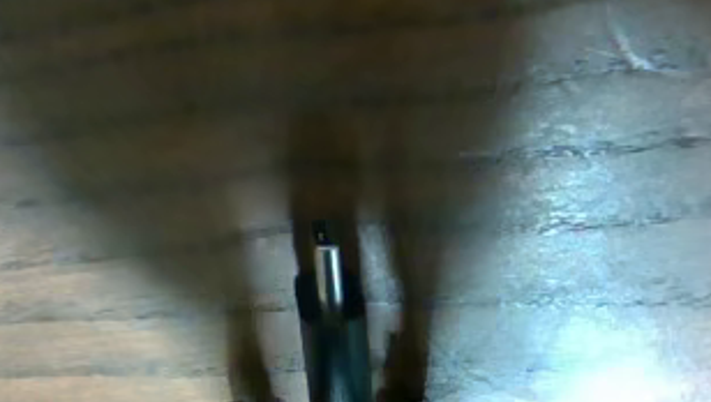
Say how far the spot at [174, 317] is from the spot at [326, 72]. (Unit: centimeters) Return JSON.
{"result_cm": 3.7}
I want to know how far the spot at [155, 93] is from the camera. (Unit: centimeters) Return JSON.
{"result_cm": 6.8}
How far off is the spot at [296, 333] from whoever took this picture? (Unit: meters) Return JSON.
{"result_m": 0.087}
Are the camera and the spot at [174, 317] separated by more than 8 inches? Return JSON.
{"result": false}
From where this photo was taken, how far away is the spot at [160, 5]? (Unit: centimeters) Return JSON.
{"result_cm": 6.3}
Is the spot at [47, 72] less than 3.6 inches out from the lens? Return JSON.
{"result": true}
